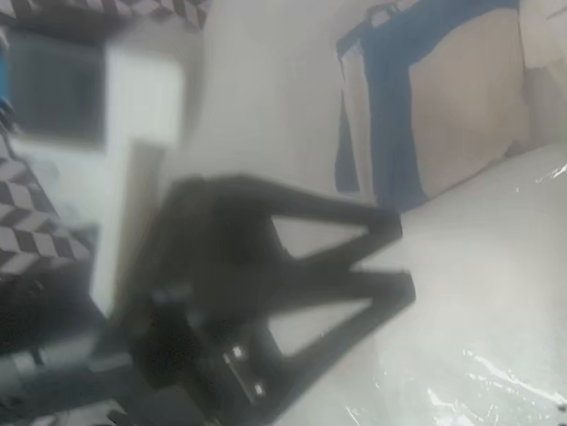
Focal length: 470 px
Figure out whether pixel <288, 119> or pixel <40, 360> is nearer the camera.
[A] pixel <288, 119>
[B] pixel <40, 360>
B
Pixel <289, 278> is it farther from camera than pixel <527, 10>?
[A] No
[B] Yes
A
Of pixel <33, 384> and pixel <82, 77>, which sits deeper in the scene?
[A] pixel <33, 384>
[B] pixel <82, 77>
A
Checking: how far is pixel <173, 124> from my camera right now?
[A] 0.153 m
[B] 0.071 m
A
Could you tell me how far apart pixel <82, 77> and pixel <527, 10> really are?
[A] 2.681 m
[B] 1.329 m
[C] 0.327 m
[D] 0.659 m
C
